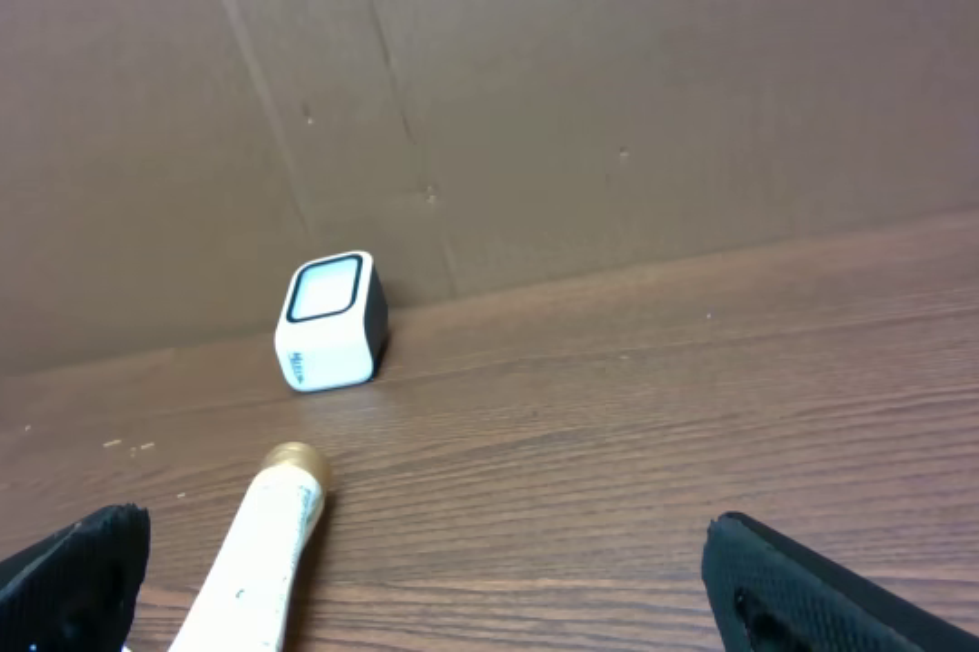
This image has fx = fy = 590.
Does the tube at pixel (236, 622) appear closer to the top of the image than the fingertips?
No.

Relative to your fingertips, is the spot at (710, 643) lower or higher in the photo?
Lower.

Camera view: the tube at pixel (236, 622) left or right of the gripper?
Left.

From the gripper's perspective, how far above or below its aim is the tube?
Down 0.182 m.

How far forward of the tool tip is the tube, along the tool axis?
0.128 m.

